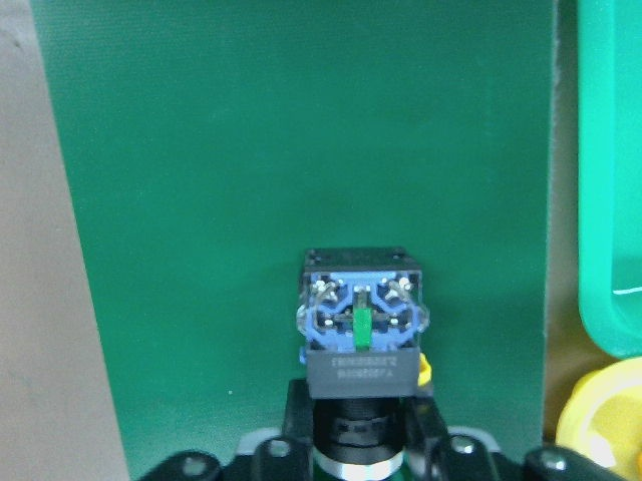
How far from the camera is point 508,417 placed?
0.538ft

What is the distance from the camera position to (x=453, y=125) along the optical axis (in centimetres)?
13.9

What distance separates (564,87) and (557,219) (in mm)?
60

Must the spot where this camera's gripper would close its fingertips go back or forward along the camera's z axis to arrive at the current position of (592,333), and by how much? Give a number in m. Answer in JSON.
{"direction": "forward", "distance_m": 0.048}

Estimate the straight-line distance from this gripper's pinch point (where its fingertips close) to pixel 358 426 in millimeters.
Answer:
23

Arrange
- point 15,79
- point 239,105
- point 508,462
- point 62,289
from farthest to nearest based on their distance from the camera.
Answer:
1. point 62,289
2. point 15,79
3. point 239,105
4. point 508,462

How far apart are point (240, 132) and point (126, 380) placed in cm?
9.0

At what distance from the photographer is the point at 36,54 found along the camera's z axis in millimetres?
195

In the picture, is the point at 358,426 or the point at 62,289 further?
the point at 62,289

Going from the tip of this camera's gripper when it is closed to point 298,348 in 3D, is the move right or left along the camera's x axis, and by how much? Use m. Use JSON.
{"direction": "left", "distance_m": 0.020}

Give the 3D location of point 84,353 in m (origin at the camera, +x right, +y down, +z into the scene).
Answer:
(-0.119, 0.057, 0.227)

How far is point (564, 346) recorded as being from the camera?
23.4 cm

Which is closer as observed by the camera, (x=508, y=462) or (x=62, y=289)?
(x=508, y=462)

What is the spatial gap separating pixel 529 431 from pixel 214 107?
0.503 feet

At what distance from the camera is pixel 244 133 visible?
137 mm

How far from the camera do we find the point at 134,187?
0.139 metres

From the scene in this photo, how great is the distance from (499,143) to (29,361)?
235 mm

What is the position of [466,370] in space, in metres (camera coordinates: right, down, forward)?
(0.048, 0.046, 0.159)

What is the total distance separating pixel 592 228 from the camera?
19.7cm

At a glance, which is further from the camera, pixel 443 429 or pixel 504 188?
pixel 504 188

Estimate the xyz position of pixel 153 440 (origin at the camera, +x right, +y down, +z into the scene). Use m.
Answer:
(-0.060, 0.070, 0.159)

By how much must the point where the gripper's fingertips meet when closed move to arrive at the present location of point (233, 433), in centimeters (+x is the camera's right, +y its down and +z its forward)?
(-4.3, 0.8, 0.1)

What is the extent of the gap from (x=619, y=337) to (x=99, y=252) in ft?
0.705

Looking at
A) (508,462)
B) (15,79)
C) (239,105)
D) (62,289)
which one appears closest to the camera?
(508,462)

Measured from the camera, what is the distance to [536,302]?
154mm

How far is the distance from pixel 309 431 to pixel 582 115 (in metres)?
0.159

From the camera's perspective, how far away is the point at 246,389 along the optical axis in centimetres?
15.7
